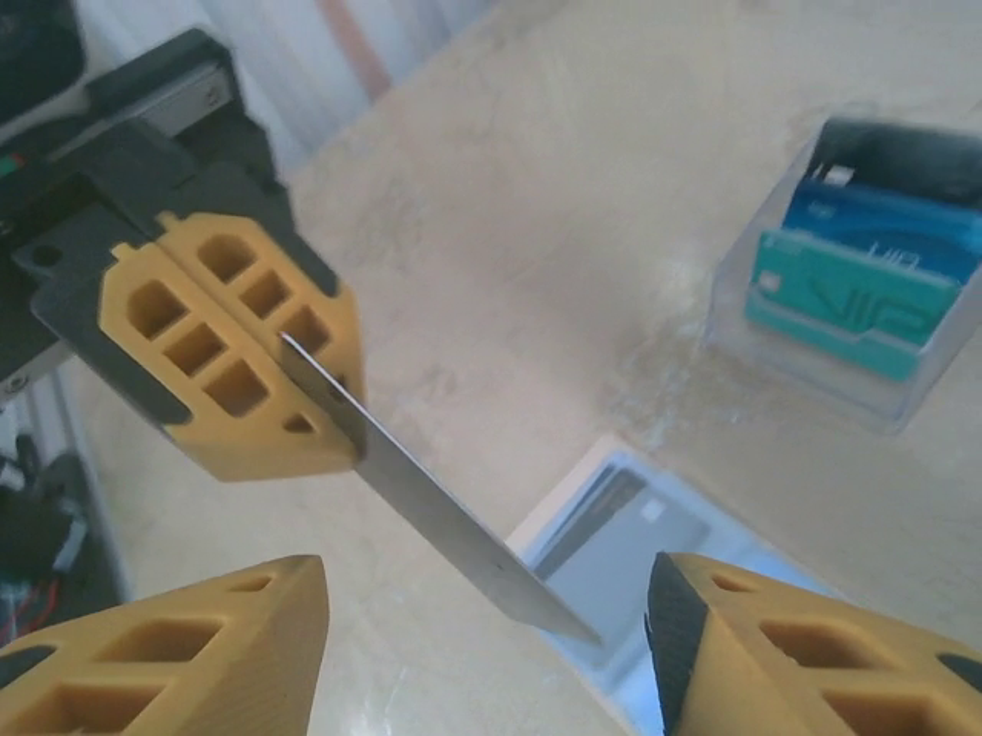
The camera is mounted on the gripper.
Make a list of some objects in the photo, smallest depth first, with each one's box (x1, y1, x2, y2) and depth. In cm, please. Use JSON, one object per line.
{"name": "teal card", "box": [744, 230, 961, 380], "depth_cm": 28.9}
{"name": "clear plastic box", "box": [704, 140, 982, 432], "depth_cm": 29.1}

